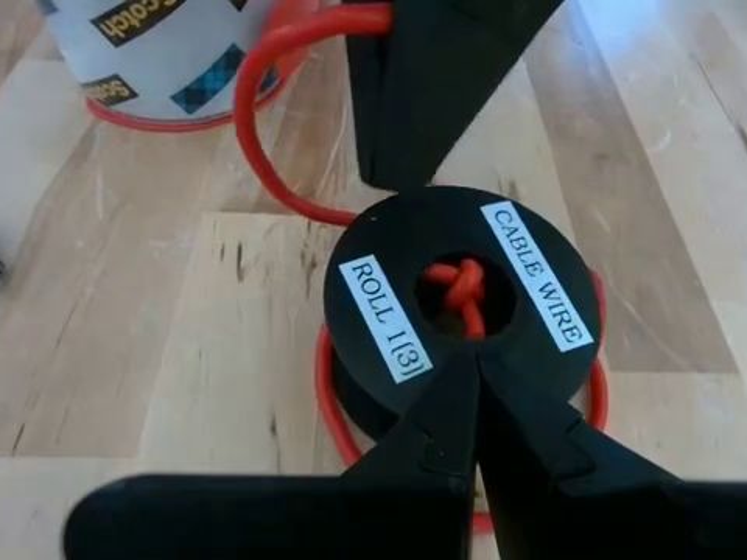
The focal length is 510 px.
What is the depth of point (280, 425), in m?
0.13
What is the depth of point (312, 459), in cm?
12.9
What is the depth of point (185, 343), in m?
0.14
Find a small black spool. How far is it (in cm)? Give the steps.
Pixel: (427, 227)
Opposite edges: (329, 326), (590, 274)
Size in pixels = √((590 - 329)² + (326 - 274)²) = 266 px
Real size ≈ 6.7 cm
Distance from the camera = focal length · real size / size in pixels = 510 · 6.7 / 266 = 12.8 cm
